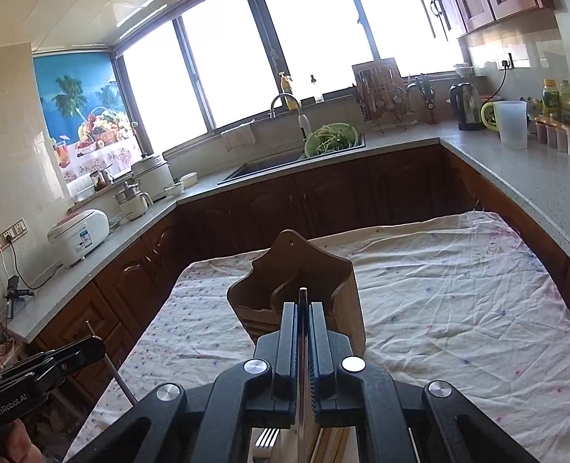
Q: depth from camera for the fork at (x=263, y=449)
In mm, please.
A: It's roughly 259 mm from the lens.
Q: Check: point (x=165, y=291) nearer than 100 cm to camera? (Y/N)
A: N
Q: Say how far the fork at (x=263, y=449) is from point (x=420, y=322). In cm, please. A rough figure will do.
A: It's about 27 cm.
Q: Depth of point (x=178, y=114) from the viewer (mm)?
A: Roughly 2076 mm.
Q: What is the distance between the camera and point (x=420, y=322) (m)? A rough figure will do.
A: I'd say 0.36 m.
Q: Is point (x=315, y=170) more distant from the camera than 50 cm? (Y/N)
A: Y
